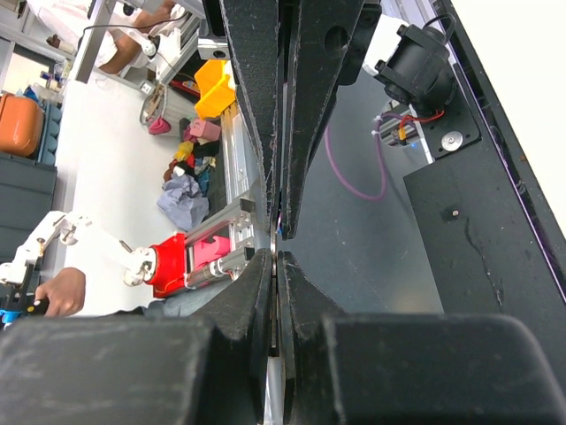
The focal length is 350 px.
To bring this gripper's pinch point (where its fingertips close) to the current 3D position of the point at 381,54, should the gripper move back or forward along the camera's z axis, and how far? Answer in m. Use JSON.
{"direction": "forward", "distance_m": 0.287}

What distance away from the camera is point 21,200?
5.797ft

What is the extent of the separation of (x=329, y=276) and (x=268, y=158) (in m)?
0.510

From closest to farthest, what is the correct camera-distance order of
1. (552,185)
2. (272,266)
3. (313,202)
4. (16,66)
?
(272,266), (552,185), (313,202), (16,66)

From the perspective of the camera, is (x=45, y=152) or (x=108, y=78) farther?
(x=108, y=78)

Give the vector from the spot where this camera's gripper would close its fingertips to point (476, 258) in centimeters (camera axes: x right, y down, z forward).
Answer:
(25.7, 4.3, 30.0)

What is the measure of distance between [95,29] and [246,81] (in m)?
0.790

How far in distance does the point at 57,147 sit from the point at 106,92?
2.055 feet

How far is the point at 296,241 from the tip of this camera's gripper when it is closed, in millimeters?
544

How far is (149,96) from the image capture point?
263.6cm

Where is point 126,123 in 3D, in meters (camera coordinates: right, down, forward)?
(-1.128, -0.641, 2.532)

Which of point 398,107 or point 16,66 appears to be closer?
point 398,107

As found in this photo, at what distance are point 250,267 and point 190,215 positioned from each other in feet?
7.556

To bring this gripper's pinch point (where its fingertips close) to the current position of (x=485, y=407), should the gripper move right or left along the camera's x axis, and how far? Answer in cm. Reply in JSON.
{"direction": "right", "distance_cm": 2.0}

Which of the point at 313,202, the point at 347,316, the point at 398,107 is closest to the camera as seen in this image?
the point at 347,316

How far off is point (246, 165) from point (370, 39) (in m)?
0.725

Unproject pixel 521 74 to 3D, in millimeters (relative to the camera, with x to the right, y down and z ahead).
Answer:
(320, -181, 458)

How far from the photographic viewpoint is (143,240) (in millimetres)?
2261

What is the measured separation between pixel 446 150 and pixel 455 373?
21.11 inches

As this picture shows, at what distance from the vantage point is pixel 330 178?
26.08 inches

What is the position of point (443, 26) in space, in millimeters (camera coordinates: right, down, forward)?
(261, -297, 553)

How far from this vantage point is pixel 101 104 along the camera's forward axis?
8.040 ft

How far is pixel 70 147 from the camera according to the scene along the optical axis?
2.173 m

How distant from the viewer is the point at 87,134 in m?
2.292

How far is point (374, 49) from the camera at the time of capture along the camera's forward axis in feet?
1.431

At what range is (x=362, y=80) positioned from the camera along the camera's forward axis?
0.655 meters
